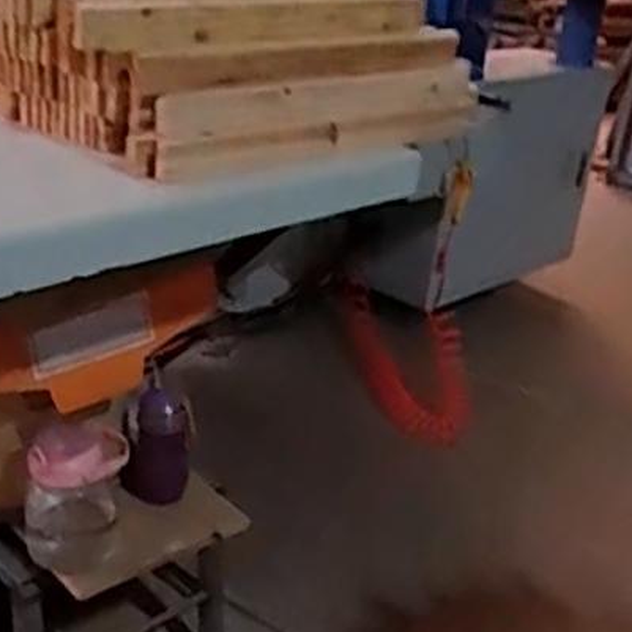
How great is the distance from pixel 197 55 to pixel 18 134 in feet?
0.88

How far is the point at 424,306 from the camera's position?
2.42m

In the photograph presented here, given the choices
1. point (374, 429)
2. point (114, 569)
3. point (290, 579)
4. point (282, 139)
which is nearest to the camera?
point (282, 139)

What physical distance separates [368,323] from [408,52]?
4.525ft

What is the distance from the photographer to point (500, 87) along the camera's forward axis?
90.45 inches

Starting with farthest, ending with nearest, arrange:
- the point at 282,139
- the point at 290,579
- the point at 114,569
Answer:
1. the point at 290,579
2. the point at 114,569
3. the point at 282,139

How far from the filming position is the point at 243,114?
963 mm

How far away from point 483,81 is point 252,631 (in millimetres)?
1275

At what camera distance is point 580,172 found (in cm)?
284.4

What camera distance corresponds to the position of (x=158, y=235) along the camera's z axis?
0.90 metres

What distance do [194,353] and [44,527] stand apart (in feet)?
4.18

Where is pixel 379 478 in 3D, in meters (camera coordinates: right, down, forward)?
(0.142, 0.368, 2.197)

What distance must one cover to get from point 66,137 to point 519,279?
2.03m

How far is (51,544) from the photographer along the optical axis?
4.081ft

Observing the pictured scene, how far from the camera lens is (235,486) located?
2260 millimetres

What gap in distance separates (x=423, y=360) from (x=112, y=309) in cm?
142.3

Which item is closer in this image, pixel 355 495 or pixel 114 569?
pixel 114 569

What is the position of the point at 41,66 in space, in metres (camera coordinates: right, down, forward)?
(-0.288, -0.261, 1.006)

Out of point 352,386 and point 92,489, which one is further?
point 352,386

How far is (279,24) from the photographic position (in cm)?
104.6

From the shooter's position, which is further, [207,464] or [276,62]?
[207,464]

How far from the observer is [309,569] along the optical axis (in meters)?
2.06

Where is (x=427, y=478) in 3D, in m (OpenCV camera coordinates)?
(0.247, 0.359, 2.148)
